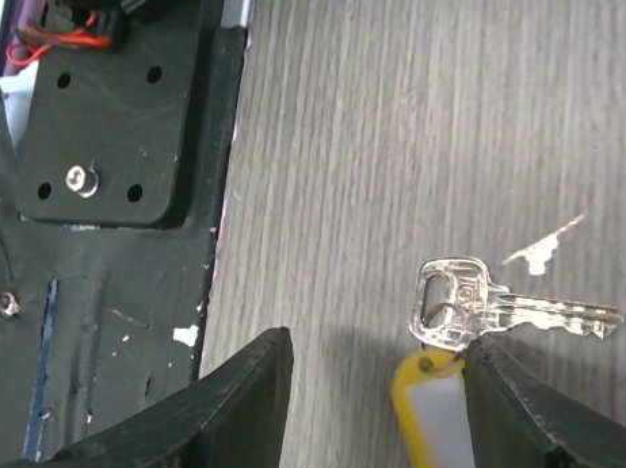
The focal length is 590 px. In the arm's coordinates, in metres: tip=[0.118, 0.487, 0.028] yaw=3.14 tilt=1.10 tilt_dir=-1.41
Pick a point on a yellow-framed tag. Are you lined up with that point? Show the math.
Yellow-framed tag: at (428, 391)
Going straight down, the gripper lands at: (390, 352)
Error right in the image ≈ 0.011 m
Error up in the image ≈ -0.011 m
Image right, in the arm's axes = (cos(yaw), sin(yaw)) = (cos(3.14), sin(3.14)) = (-1.000, 0.002)
Image up, in the arm's axes = (-sin(yaw), cos(yaw)) = (-0.002, -1.000)
Move = error right · image right + error up · image up = 0.011 · (-1.000, 0.002) + (-0.011) · (-0.002, -1.000) = (-0.011, 0.011) m
Goal = tip + move = (0.118, 0.487) + (-0.011, 0.011) = (0.107, 0.498) m
Distance to move = √((-0.011)² + 0.011²) = 0.016 m
Lined up (within 0.02 m)? 0.016 < 0.02, so yes
